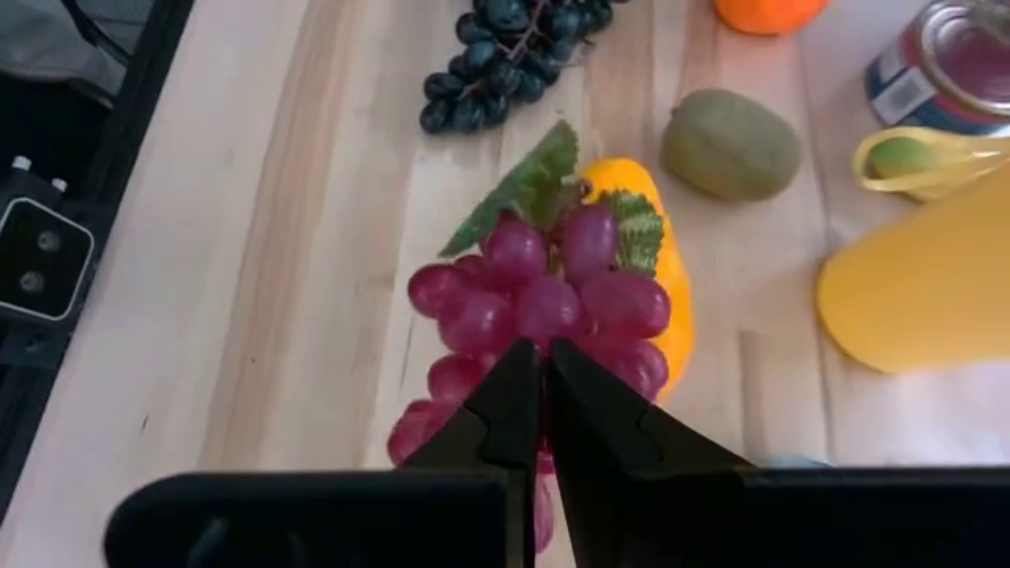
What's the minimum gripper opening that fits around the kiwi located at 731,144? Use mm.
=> Approximately 48 mm.
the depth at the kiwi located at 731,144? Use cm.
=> Approximately 25.3 cm.
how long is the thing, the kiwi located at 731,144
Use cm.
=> Approximately 6.7 cm.
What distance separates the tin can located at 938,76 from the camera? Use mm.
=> Approximately 276 mm.
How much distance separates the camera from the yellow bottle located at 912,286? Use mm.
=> Approximately 214 mm.
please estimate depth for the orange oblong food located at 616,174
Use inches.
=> Approximately 9.3 in.
